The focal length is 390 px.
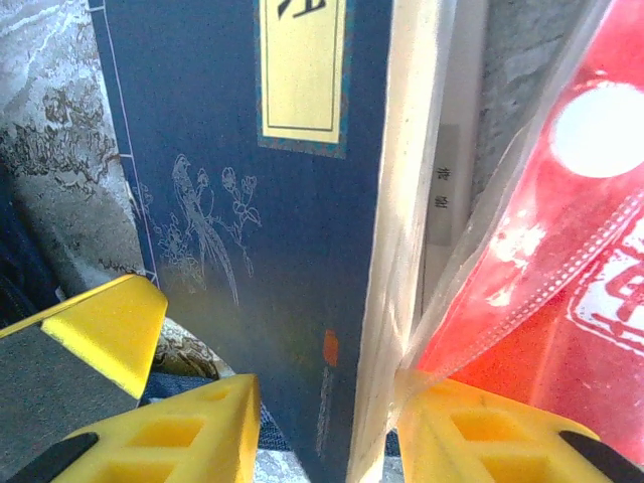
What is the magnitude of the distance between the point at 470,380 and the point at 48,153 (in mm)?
218

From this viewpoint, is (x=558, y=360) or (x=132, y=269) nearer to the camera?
(x=558, y=360)

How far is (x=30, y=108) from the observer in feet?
0.632

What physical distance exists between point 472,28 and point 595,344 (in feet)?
0.234

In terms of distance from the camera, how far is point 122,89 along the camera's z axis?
0.145 metres

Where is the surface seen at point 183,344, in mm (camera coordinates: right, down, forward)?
(-66, 48, 185)

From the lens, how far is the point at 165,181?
14.0cm

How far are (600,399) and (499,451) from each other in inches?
1.71

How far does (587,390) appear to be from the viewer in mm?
86

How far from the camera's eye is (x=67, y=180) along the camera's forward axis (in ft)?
0.641

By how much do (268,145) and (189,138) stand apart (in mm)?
40

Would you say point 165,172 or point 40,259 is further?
point 40,259

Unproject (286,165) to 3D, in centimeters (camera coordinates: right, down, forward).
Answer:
(-0.9, -1.8, 9.1)

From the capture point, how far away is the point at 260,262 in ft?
0.360

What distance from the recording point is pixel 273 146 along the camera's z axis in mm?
93

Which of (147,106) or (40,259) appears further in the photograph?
(40,259)

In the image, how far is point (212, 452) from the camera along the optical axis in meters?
0.060

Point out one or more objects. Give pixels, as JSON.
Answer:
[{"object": "red plastic packet", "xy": [574, 273]}, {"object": "navy booklet", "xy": [303, 222]}]
